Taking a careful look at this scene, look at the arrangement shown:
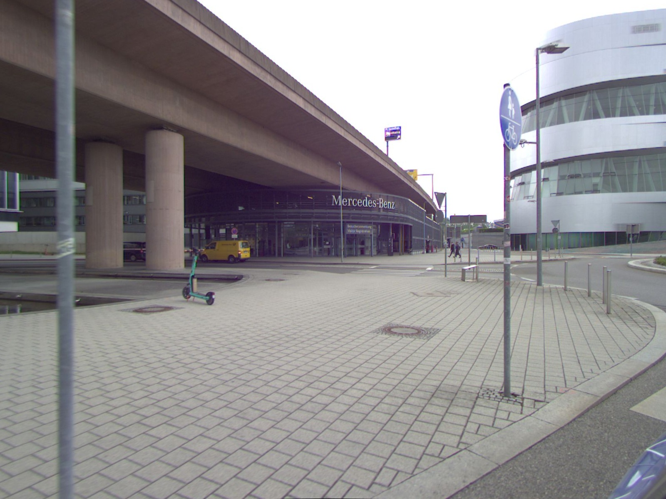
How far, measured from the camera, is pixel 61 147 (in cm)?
3176

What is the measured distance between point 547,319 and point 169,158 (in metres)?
20.0

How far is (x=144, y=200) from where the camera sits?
2219 cm

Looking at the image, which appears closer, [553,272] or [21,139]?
[553,272]

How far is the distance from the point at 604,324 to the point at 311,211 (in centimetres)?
3783

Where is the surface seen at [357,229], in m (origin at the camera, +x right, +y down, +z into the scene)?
(2.86, -2.28, 47.66)

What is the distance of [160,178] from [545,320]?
1987cm

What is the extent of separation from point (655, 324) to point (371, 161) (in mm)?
40375

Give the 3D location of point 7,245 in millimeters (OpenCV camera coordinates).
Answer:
(-41462, -481, 52049)

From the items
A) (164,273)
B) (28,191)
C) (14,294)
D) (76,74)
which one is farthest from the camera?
(28,191)

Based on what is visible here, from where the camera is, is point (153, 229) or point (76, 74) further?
point (153, 229)

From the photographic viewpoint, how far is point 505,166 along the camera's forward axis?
402cm

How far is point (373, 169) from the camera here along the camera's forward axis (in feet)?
167

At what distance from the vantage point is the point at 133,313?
7.90 m

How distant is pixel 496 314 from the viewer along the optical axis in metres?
8.56

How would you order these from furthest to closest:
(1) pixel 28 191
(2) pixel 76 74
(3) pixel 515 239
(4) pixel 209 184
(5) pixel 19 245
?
(1) pixel 28 191, (5) pixel 19 245, (4) pixel 209 184, (3) pixel 515 239, (2) pixel 76 74

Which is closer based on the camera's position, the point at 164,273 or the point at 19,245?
the point at 164,273

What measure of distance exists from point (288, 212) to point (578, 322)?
37.9 metres

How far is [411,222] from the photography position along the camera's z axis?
5492 centimetres

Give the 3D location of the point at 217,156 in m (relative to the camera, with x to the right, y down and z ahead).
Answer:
(-8.61, -6.65, 30.51)

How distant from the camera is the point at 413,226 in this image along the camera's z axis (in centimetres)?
5733

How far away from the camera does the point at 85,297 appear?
1081 cm

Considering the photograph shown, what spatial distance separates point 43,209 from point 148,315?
87.1 meters
